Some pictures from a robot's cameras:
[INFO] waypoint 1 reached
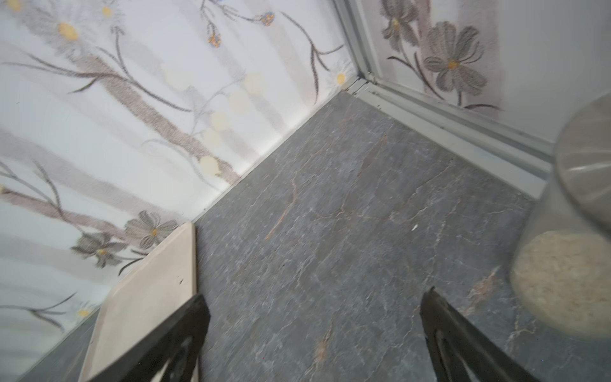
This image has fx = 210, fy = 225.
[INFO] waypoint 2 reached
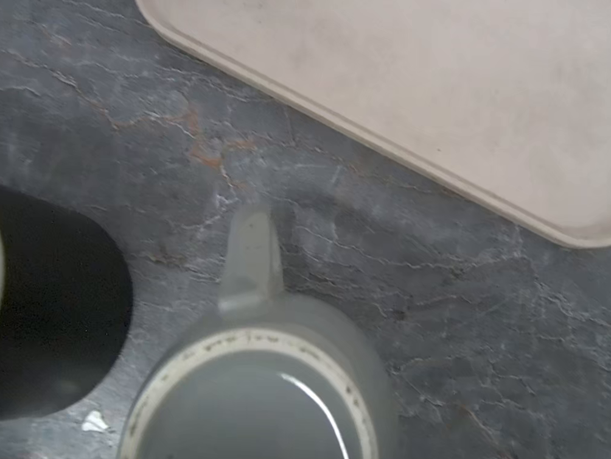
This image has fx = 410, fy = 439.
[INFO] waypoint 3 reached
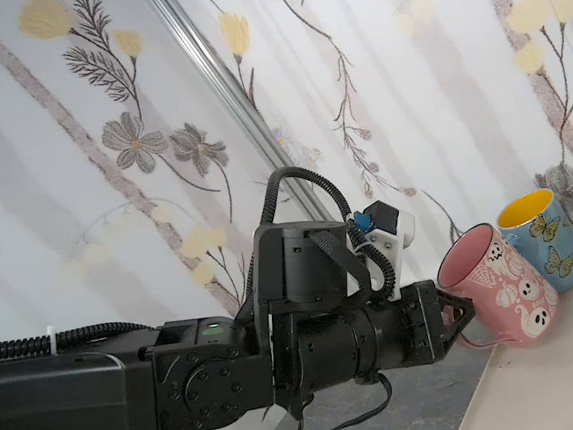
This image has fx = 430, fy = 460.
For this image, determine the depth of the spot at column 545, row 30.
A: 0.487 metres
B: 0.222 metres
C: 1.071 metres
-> A
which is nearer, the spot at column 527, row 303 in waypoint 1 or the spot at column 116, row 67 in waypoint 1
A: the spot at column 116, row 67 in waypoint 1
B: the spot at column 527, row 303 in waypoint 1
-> B
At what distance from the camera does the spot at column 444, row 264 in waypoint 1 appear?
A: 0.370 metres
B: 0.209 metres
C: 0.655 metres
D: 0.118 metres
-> B
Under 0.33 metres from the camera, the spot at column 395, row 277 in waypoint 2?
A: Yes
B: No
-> A
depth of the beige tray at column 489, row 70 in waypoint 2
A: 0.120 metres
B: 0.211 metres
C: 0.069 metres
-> B
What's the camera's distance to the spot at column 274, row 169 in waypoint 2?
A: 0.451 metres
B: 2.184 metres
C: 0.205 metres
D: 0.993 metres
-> C
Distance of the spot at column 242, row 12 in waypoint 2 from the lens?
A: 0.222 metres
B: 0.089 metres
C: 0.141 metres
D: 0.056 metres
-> A
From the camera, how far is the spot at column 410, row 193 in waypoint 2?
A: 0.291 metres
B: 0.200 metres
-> B
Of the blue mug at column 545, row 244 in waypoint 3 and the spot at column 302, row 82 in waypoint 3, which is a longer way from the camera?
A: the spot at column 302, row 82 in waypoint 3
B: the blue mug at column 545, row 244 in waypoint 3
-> A
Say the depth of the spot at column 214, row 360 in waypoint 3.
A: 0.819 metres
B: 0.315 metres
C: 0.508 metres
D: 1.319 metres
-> B
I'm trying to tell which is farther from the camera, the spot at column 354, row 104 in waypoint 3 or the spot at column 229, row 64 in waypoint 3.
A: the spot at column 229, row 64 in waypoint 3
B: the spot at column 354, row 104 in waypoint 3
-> A
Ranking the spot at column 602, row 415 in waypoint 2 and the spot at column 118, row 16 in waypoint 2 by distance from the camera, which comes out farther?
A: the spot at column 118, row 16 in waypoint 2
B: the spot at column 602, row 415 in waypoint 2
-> A
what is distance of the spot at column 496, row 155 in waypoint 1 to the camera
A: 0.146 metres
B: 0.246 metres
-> B
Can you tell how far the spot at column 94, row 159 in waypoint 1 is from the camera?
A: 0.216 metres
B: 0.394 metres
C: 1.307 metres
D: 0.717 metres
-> B
